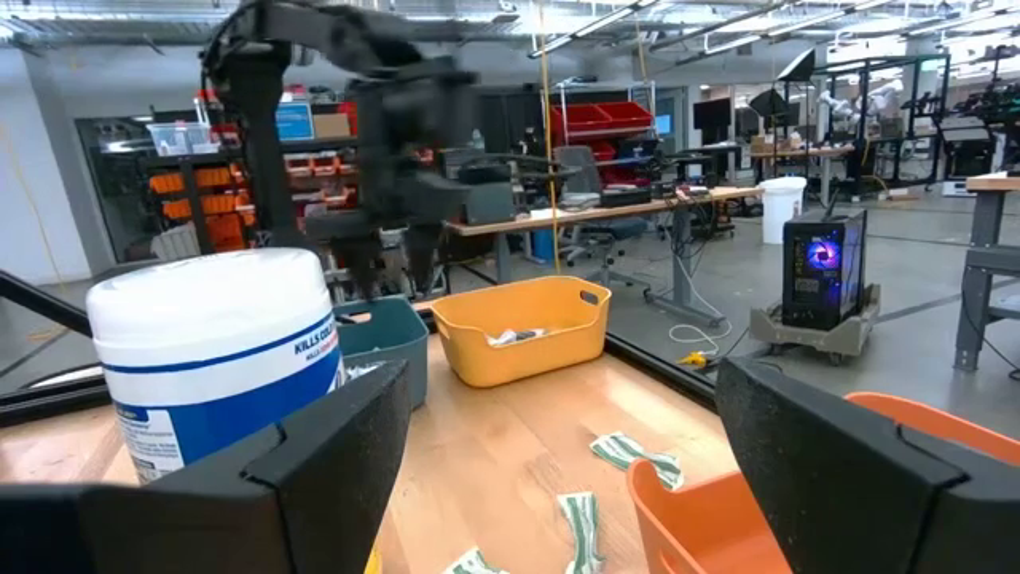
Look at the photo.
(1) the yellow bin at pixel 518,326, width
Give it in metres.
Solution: 0.197 m
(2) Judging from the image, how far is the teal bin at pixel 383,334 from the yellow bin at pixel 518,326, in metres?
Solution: 0.181 m
